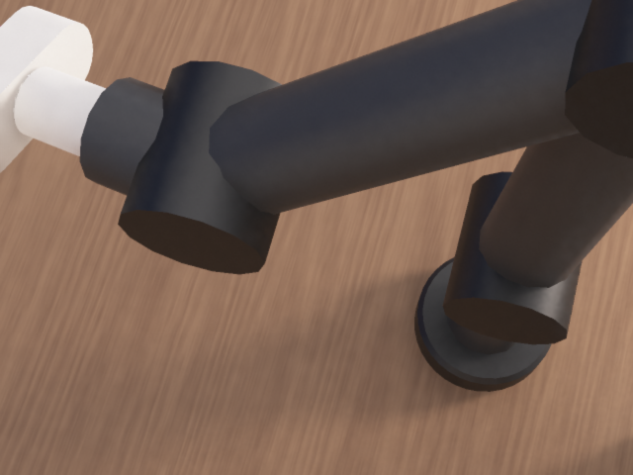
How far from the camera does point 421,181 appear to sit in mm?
975

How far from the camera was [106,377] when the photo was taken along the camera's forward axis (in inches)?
35.92

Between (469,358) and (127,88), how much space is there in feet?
1.263

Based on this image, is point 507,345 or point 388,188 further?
point 388,188

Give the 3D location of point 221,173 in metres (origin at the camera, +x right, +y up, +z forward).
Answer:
(-0.050, 0.034, 0.591)

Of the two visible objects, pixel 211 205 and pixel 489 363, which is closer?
pixel 211 205

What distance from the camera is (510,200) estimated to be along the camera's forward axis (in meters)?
0.650

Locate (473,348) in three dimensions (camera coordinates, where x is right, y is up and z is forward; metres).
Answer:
(0.124, -0.088, 0.881)

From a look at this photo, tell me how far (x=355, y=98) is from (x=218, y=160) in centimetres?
9.4

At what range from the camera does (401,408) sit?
35.68 inches

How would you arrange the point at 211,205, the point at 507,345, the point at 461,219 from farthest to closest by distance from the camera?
the point at 461,219, the point at 507,345, the point at 211,205

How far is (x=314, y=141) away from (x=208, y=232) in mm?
83

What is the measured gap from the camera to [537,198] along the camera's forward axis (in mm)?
609

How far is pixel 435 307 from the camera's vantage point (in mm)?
899

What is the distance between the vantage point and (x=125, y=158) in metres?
0.619

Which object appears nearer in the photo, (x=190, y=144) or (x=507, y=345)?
(x=190, y=144)

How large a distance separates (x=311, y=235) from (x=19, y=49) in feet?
1.167

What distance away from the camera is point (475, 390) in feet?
2.973

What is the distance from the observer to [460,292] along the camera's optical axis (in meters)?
0.735

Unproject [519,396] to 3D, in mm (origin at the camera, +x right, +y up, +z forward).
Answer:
(166, -129, 911)

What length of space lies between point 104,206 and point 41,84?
0.319m

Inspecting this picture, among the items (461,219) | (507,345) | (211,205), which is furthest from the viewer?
(461,219)

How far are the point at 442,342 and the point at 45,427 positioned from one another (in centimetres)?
32.5
